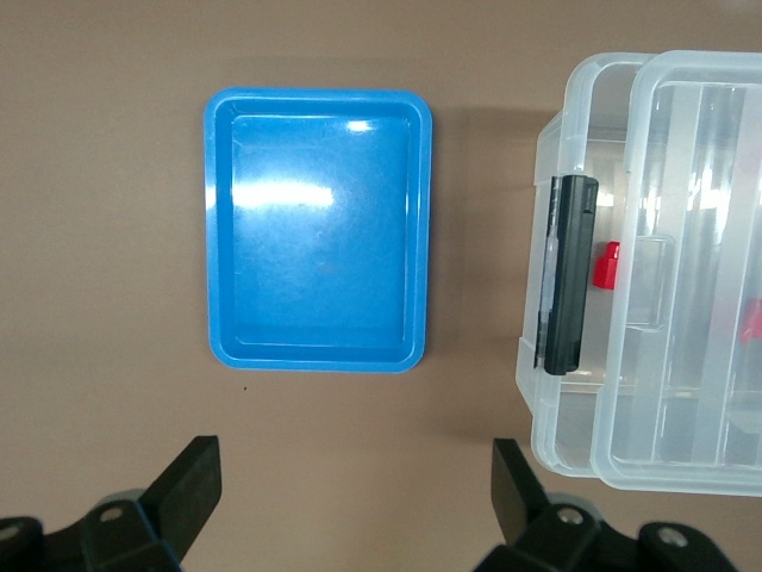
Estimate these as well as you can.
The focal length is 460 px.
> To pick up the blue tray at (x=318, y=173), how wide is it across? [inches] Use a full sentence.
The real width of the blue tray at (x=318, y=173) is roughly 10.3 in.
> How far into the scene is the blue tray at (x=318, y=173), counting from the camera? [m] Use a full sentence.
Measured from the camera, the blue tray at (x=318, y=173) is 0.564 m away.
